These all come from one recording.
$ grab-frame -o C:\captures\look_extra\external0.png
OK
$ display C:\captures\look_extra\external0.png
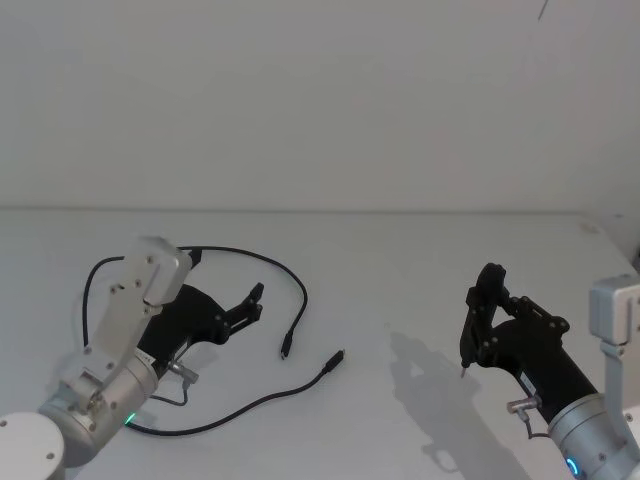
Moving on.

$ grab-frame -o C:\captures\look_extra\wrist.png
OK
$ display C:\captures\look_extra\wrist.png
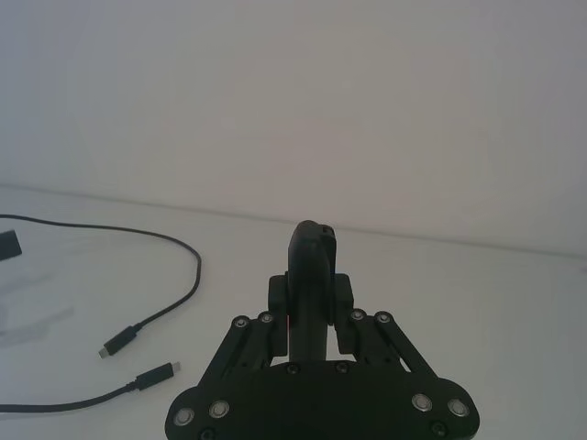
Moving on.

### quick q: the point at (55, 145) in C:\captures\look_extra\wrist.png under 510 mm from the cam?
No

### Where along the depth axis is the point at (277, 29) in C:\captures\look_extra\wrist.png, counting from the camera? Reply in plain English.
I'd estimate 470 mm.

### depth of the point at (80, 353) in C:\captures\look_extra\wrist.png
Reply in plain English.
Approximately 313 mm.

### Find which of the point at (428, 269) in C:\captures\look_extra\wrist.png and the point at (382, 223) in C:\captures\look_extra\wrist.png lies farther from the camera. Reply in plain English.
I think the point at (382, 223) in C:\captures\look_extra\wrist.png.

